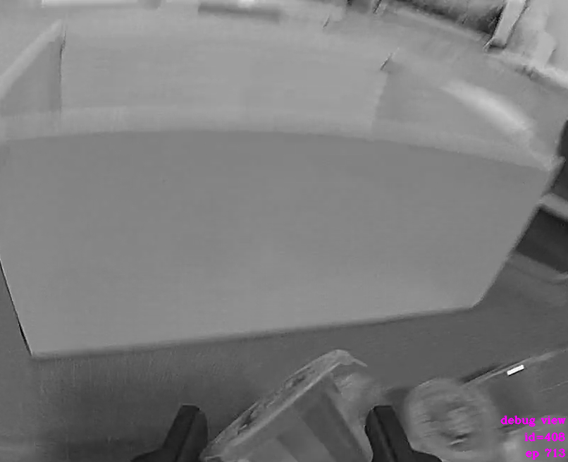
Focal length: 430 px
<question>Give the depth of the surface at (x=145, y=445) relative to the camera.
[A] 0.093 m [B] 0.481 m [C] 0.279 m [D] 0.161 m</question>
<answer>[D] 0.161 m</answer>
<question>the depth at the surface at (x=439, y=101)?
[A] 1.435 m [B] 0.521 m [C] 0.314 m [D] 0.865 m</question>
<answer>[C] 0.314 m</answer>
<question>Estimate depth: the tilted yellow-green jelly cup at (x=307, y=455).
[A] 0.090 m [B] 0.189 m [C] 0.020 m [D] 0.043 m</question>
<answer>[A] 0.090 m</answer>
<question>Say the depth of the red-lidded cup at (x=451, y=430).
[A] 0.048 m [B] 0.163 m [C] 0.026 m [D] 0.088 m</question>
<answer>[B] 0.163 m</answer>
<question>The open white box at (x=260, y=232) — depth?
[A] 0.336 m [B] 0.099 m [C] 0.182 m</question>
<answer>[C] 0.182 m</answer>
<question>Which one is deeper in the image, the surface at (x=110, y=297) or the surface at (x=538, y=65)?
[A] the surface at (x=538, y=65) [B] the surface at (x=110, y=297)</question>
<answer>[A] the surface at (x=538, y=65)</answer>
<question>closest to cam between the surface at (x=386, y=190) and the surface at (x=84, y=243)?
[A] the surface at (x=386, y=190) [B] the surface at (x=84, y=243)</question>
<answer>[B] the surface at (x=84, y=243)</answer>
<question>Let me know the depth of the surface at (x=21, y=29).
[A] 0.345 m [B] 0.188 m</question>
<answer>[A] 0.345 m</answer>
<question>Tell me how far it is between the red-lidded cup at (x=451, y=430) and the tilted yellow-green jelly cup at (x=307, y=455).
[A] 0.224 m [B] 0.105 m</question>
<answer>[B] 0.105 m</answer>
